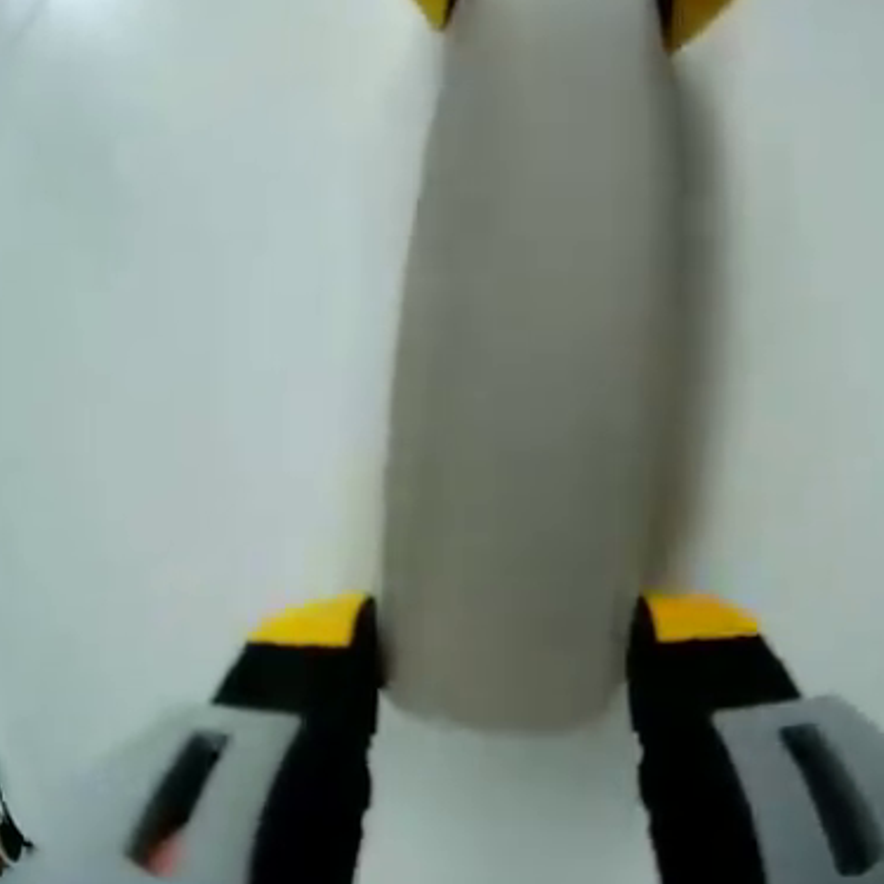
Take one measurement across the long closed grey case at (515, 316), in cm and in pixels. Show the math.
Physical size ≈ 5.6 cm
Edge pixels: (402, 306), (672, 331)
Apparent size = sqrt((672 - 402)^2 + (331 - 306)^2) = 271 px
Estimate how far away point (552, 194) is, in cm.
9.1
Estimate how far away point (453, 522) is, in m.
0.089
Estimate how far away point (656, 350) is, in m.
0.098
